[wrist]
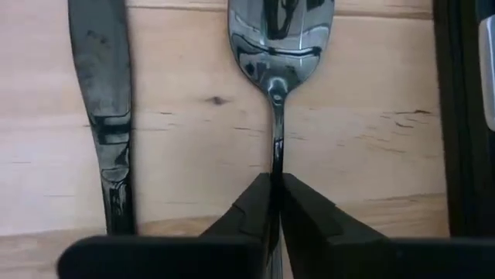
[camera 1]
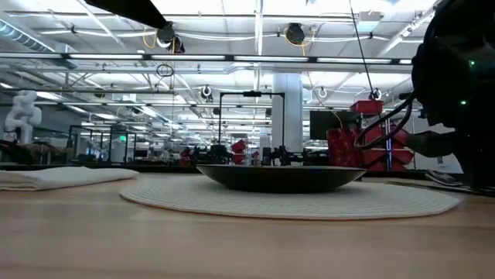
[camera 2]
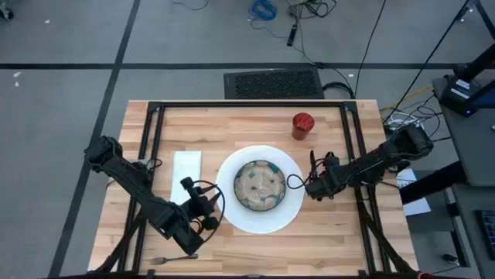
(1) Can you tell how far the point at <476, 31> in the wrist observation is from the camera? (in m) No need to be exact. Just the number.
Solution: 0.11
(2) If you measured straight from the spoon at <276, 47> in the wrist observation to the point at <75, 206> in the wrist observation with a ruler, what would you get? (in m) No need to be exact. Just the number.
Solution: 0.10
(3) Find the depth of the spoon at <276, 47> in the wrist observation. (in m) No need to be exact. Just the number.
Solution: 0.10
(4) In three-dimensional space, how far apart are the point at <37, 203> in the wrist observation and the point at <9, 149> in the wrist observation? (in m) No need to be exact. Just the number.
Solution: 0.02
